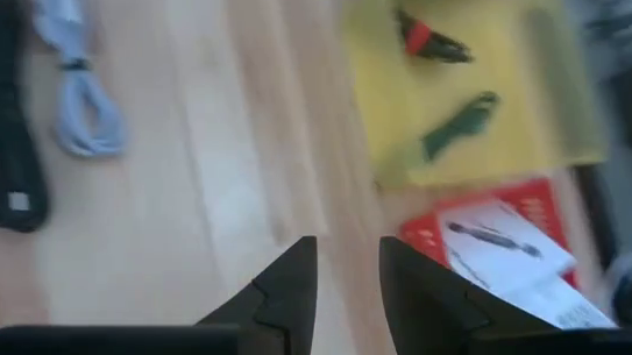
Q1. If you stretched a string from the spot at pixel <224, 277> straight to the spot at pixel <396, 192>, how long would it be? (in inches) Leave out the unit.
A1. 6.4

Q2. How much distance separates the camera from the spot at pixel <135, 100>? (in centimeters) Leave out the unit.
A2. 24.5

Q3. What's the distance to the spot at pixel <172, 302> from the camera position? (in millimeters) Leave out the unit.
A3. 230

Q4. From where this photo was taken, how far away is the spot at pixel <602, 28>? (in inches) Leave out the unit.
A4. 100.6

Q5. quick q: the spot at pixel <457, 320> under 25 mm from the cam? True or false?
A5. False.

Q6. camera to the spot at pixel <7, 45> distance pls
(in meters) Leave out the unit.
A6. 0.202

